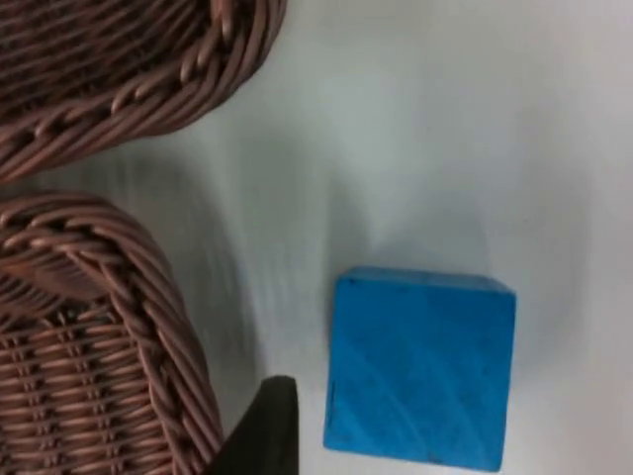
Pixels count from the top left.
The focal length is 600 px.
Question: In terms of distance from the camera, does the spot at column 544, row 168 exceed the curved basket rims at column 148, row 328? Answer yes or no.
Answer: yes

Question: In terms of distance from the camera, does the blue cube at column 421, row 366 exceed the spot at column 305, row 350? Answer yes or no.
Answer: no

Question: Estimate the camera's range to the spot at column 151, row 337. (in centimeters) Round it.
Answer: 16 centimeters

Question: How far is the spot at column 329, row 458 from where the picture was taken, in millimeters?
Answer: 222 millimeters

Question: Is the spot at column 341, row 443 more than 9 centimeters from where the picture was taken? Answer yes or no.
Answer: yes

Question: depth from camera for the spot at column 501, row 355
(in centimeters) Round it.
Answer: 16 centimeters

